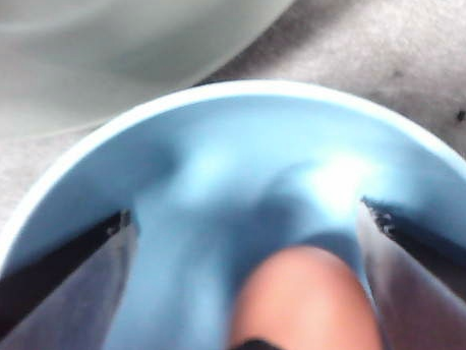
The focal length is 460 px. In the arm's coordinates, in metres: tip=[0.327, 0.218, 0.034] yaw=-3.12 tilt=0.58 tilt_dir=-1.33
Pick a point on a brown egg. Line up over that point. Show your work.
Brown egg: pixel (307, 308)
Where the gripper would land: (251, 222)
Gap right in the image: about 0.017 m
Gap up in the image: about -0.019 m
Image right, in the arm's axes = (cos(yaw), sin(yaw)) = (cos(-3.12), sin(-3.12)) = (-1.000, -0.022)
Image up, in the arm's axes = (-sin(yaw), cos(yaw)) = (0.022, -1.000)
Move = gap right * image right + gap up * image up = 0.017 * (-1.000, -0.022) + (-0.019) * (0.022, -1.000) = (-0.017, 0.019) m
Target = tip + move = (0.327, 0.218) + (-0.017, 0.019) = (0.310, 0.237) m
Length of the move = sqrt((-0.017)^2 + 0.019^2) = 0.025 m
Lined up already (within 0.02 m)? 0.025 >= 0.02, so no
